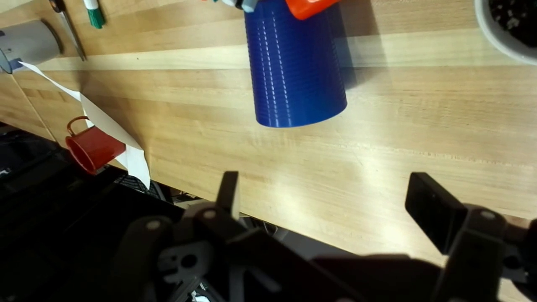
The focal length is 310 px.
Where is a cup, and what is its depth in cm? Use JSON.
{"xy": [295, 71], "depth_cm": 22.8}
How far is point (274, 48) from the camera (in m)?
0.225
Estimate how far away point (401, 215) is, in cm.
33.3
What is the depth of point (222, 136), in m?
0.445
